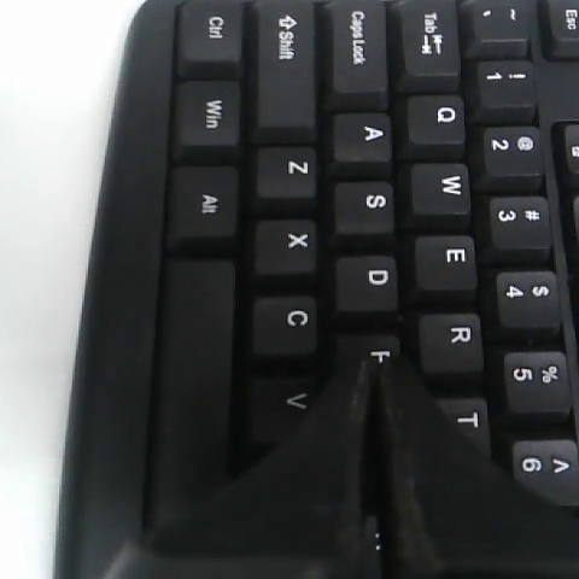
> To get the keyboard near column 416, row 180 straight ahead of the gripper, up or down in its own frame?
up
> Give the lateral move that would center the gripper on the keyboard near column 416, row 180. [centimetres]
1.1 cm right
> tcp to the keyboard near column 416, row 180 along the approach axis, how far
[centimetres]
4.4 cm
